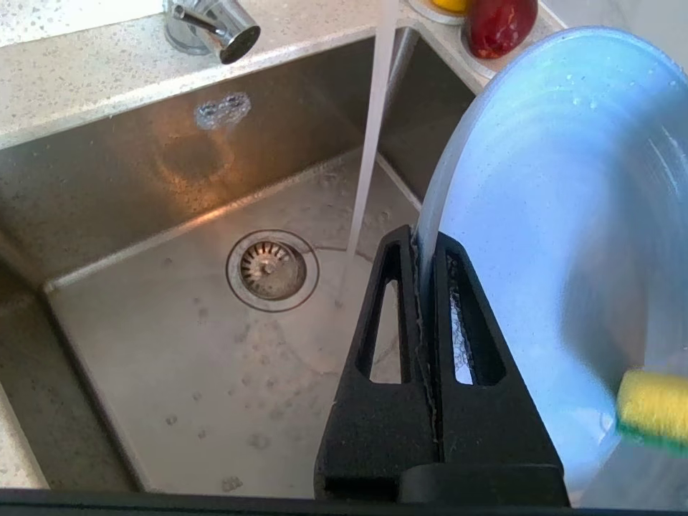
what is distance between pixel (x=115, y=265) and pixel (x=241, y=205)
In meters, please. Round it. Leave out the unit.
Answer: 0.16
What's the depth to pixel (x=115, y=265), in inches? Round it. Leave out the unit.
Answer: 21
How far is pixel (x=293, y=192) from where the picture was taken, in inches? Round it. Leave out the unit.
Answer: 25
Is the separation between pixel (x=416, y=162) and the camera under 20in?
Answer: No
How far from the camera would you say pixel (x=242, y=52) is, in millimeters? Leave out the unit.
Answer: 403
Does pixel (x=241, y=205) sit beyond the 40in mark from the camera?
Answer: No
